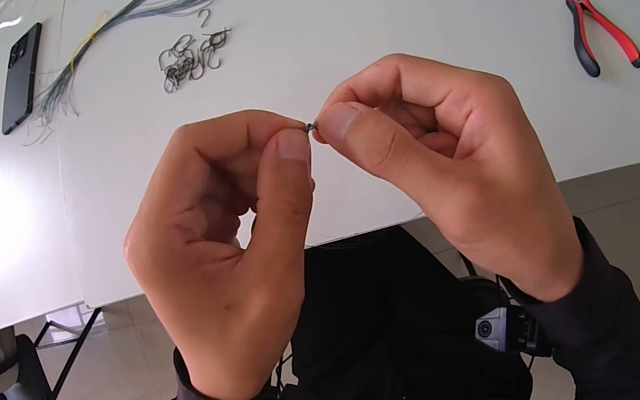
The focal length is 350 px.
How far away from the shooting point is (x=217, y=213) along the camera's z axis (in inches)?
5.86

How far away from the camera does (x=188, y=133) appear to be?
115 millimetres

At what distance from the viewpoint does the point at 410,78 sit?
131 mm

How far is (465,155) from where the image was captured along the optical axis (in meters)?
0.130

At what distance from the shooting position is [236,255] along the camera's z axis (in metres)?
0.131

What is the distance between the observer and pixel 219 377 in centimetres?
13.1

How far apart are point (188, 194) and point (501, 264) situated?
12.3cm

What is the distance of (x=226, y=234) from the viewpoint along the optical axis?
0.491 feet

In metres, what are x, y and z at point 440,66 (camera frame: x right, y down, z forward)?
(0.048, -0.055, 0.128)

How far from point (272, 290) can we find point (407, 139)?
0.241 feet

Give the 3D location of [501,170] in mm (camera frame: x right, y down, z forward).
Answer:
(67, -13, 118)

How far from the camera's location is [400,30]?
0.872 ft

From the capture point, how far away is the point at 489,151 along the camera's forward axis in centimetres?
12.3

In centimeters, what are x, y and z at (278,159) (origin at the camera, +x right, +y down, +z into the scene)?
(-1.5, -1.5, 12.6)
